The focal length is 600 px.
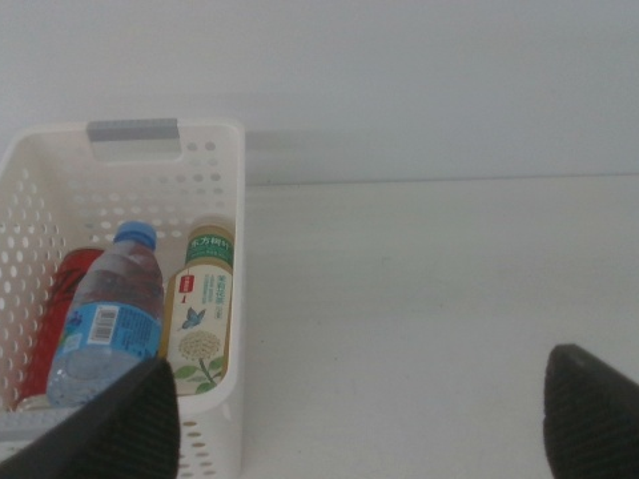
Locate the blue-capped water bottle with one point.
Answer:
(104, 319)

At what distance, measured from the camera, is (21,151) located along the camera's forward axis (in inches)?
19.33

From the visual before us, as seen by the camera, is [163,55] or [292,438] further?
[163,55]

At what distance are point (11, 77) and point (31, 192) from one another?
5.89 inches

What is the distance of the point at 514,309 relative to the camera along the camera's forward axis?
53.7cm

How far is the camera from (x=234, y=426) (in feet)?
1.25

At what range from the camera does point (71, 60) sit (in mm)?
566

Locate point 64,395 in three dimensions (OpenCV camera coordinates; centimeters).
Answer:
(-16.2, 10.0, 39.5)

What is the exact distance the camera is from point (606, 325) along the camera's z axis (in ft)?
1.70

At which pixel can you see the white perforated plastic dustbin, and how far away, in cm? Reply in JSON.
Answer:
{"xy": [237, 293], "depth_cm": 37.8}

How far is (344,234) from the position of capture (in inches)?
24.16

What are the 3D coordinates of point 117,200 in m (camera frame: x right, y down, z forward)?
(-0.182, -0.036, 0.557)

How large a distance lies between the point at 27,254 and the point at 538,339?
42.4 centimetres

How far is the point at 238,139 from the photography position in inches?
19.53

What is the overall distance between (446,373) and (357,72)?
11.44 inches

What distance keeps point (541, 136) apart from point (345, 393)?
34.9 centimetres

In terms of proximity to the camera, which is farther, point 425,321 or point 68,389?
point 425,321

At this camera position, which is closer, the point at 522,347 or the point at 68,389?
the point at 68,389

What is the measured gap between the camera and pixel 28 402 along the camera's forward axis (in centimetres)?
45.6
